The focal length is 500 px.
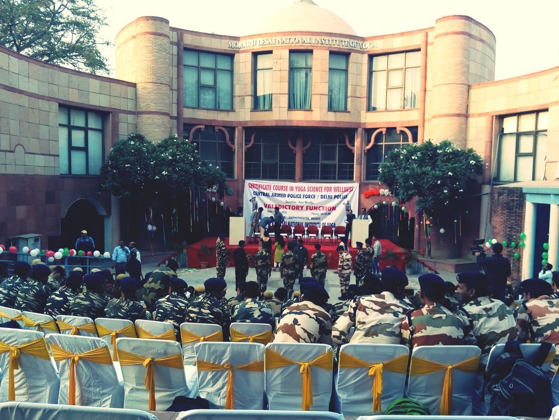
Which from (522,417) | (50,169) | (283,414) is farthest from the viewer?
(50,169)

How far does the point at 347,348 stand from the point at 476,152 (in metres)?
17.8

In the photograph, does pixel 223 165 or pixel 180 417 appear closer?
pixel 180 417

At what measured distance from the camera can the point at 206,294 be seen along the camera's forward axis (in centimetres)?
662

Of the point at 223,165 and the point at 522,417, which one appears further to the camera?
the point at 223,165

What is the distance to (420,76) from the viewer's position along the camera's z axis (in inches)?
875

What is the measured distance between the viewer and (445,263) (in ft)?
64.5

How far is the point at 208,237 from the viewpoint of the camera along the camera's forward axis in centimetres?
2252

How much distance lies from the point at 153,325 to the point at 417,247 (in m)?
18.3

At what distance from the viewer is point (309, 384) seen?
4.66m

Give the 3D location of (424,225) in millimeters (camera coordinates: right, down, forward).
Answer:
(6127, 656, 21229)

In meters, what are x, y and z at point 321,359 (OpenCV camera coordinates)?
(0.39, 1.40, 4.68)

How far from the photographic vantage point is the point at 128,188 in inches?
741

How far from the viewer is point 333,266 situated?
18677 millimetres

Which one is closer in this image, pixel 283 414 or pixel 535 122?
pixel 283 414

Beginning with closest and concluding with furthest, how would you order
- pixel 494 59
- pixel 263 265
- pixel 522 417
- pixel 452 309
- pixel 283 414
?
pixel 283 414, pixel 522 417, pixel 452 309, pixel 263 265, pixel 494 59

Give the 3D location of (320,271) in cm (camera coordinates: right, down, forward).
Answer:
(113, 167, 1365)

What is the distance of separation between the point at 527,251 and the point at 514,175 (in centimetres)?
525

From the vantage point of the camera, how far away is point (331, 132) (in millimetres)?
24233

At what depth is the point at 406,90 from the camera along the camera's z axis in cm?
2267

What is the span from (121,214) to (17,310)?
1503 centimetres

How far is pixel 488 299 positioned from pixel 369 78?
63.5ft

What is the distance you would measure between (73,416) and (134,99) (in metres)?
20.2
